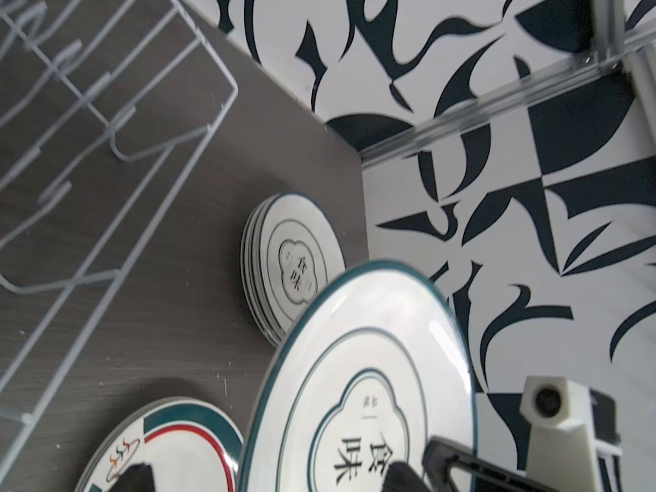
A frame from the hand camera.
Could you estimate how far the point at column 141, row 313 is from the camera?
a) 153 millimetres
b) 327 millimetres
Answer: b
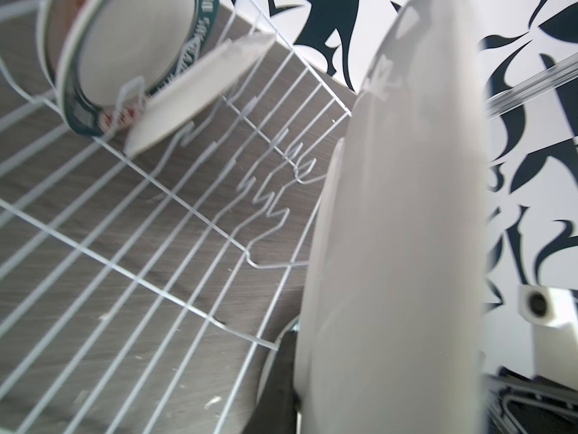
Could you estimate how far the point at column 254, row 204 is from the camera?
a) 348 millimetres
b) 564 millimetres
Answer: a
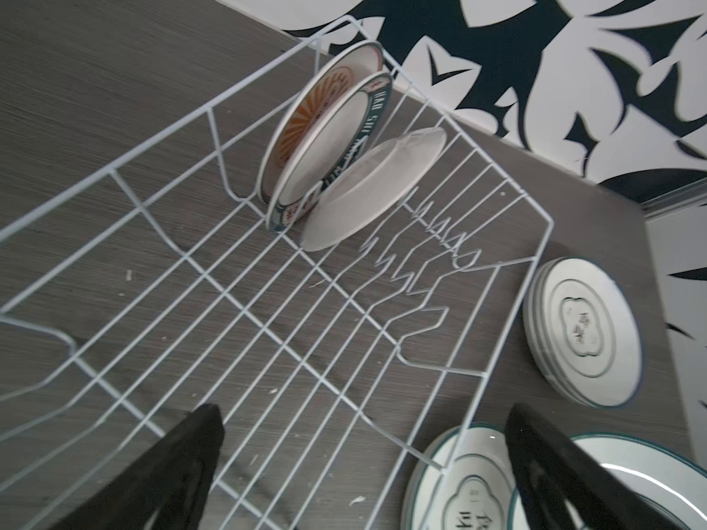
Could you estimate how far the point at column 46, row 104 is from the camera?
a) 495 millimetres
b) 307 millimetres
c) 190 millimetres
Answer: b
